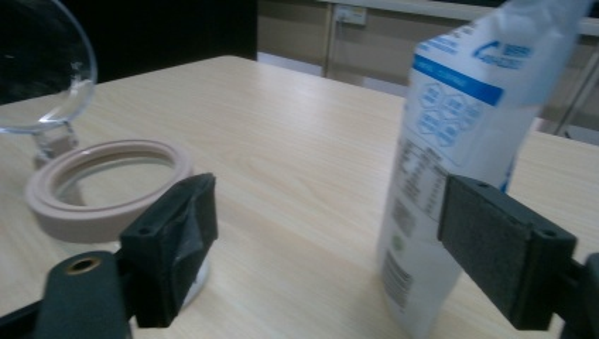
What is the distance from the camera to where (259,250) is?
0.246 m

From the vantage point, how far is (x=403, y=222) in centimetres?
17.4

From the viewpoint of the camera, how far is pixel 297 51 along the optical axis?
185.9cm

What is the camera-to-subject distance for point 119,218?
140 millimetres

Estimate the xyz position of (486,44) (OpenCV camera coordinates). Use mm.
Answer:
(75, -50, 123)

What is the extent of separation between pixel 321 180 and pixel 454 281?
0.187 metres

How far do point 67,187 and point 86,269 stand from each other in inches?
5.33

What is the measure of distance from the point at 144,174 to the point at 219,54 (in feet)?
3.791

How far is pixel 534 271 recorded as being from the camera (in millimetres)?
63

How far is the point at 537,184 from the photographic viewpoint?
0.346m

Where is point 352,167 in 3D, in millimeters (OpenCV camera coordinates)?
(62, -2, 356)

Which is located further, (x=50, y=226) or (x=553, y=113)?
(x=553, y=113)

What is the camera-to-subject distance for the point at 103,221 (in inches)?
5.43

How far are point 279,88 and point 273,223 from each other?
356mm

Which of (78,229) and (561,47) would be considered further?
(78,229)

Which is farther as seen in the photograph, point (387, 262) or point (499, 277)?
point (387, 262)

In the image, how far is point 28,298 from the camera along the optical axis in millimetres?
202
